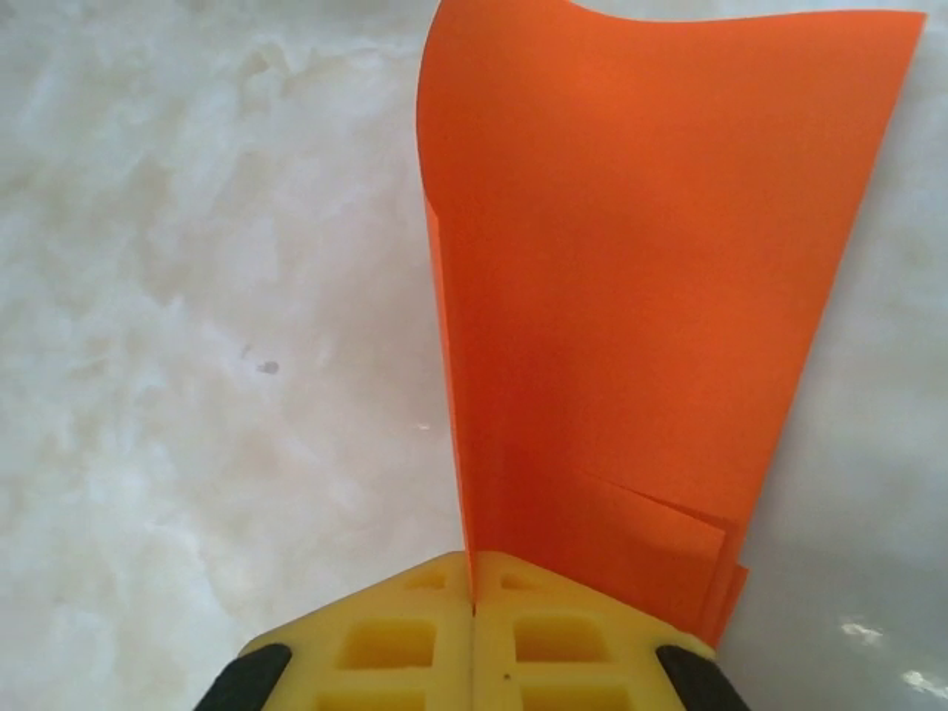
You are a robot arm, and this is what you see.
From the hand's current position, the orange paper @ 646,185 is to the right.
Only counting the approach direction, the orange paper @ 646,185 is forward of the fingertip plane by 2 in.
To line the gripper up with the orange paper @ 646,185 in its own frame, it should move 1 in right and 2 in up.
